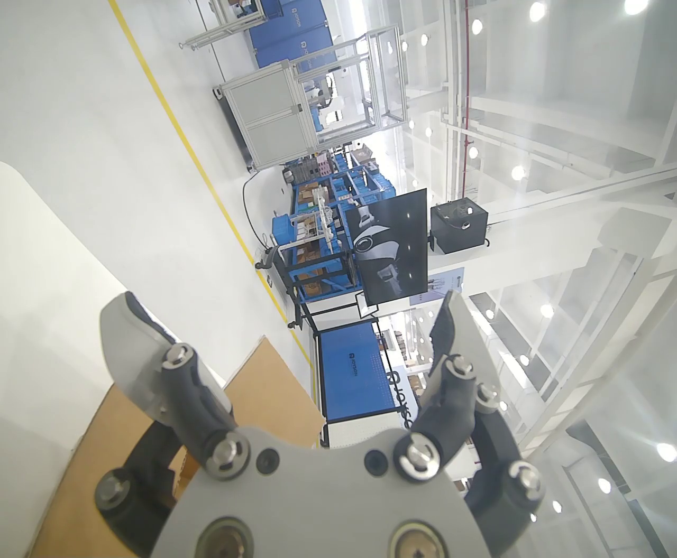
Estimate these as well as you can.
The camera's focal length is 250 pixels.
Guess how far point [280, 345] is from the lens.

2.73m

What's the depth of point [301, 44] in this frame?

4.71m

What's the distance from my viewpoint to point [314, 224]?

3.83m

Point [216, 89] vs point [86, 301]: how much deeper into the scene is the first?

2.34m

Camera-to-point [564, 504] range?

4.00m

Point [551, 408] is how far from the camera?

4.30m

